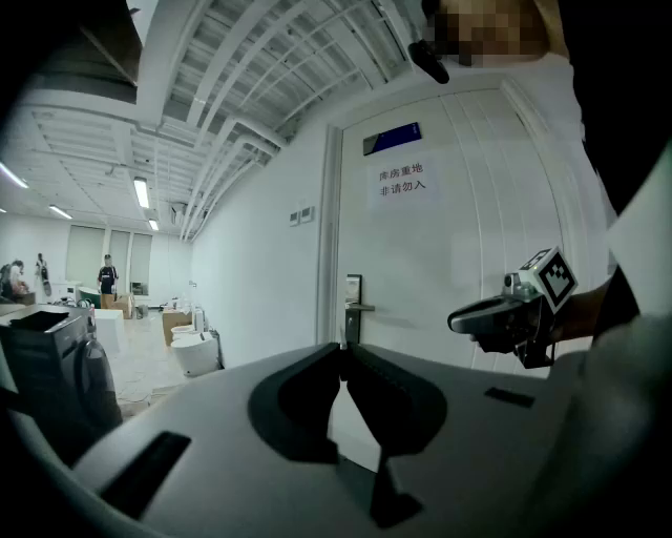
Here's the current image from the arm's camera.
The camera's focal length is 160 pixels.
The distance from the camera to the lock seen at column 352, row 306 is 0.653 m.
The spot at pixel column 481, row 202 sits 0.398 m from the camera.
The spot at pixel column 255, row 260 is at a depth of 1.223 m.
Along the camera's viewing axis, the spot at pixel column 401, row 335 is 0.540 m out.
